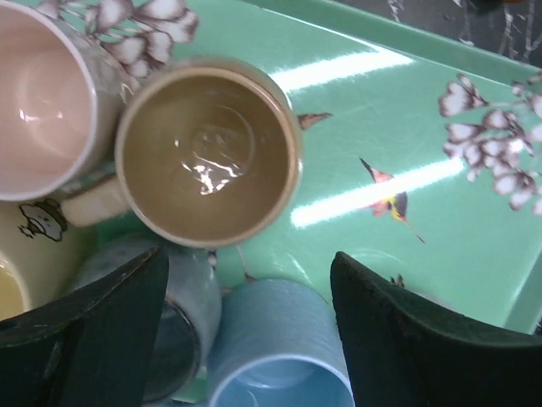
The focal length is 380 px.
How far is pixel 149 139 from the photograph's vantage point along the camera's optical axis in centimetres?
20.9

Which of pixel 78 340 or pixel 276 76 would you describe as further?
pixel 276 76

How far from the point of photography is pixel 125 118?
0.546 ft

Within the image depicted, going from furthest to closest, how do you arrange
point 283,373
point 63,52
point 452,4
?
point 283,373 > point 452,4 > point 63,52

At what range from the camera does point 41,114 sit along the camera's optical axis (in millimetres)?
237

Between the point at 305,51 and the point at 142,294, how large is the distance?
199 mm

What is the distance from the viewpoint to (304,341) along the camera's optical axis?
0.221 meters

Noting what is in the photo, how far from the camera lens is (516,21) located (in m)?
0.266

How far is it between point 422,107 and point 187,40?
0.167m

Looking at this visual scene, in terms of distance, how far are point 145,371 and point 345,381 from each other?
135 mm

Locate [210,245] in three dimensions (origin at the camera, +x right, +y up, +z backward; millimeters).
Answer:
(-30, -21, -184)

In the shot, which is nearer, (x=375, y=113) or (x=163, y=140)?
(x=163, y=140)

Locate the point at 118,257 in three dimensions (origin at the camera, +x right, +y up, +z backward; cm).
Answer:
(-8.6, -3.0, -20.8)

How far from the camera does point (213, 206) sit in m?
0.230

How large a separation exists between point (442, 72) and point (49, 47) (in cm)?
25.4

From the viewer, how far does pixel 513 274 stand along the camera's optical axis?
310mm

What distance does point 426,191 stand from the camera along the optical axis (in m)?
0.285

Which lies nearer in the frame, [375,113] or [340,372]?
[340,372]

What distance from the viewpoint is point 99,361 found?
8.2 cm

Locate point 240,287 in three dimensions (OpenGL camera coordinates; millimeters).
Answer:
(-23, -63, -283)

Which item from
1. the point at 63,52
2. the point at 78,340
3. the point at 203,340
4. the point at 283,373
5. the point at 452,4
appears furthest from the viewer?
the point at 283,373

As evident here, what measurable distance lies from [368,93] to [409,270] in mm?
139

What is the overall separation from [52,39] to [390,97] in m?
0.214
